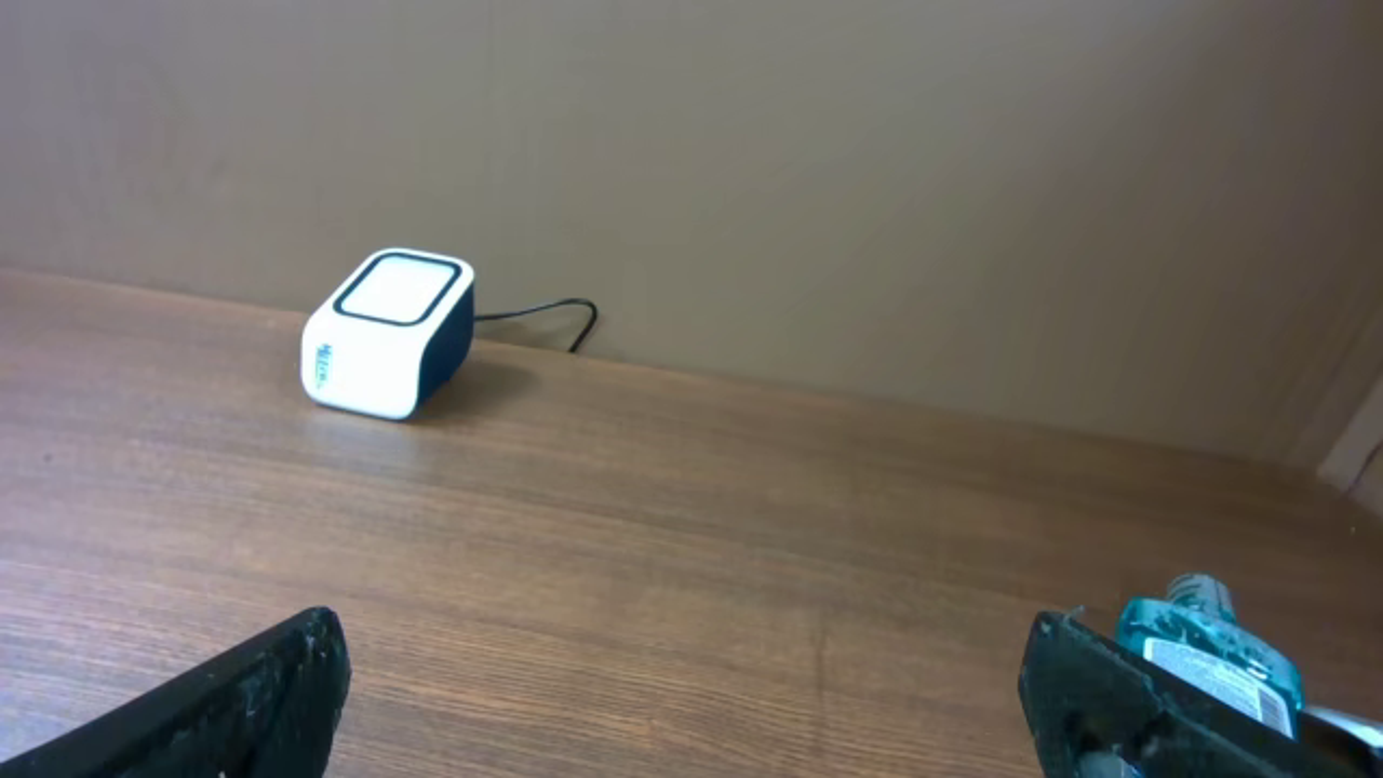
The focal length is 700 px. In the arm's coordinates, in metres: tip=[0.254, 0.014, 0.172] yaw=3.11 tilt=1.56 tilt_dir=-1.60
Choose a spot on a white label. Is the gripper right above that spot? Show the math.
White label: at (1256, 692)
Spot straight below the gripper: below the image
Offset right in the image ≈ 0.281 m
Offset up in the image ≈ 0.156 m
Image right, in the arm's axes = (cos(yaw), sin(yaw)) = (cos(3.11), sin(3.11)) = (-1.000, 0.032)
Image up, in the arm's axes = (-sin(yaw), cos(yaw)) = (-0.032, -1.000)
Move = offset right * image right + offset up * image up = 0.281 * (-1.000, 0.032) + 0.156 * (-0.032, -1.000) = (-0.286, -0.147) m
Goal = tip + move = (0.254, 0.014) + (-0.286, -0.147) = (-0.032, -0.133) m
Length of the move = sqrt((-0.286)^2 + (-0.147)^2) = 0.322 m
Lined up (within 0.02 m)? 0.322 >= 0.02, so no
